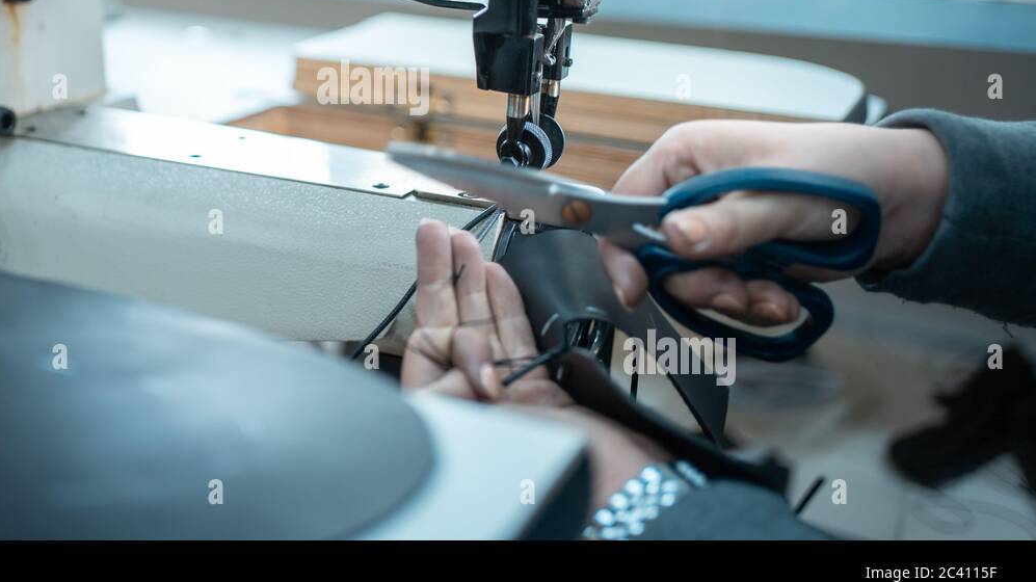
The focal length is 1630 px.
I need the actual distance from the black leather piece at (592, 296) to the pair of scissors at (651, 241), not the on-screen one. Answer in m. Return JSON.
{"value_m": 0.070}
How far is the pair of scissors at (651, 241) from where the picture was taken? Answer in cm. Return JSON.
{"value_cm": 68.3}
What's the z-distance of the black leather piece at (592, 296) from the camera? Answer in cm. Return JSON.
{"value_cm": 74.4}
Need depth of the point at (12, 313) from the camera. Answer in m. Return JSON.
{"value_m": 0.643}
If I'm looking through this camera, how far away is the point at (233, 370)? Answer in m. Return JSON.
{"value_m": 0.604}
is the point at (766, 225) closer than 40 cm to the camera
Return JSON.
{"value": false}
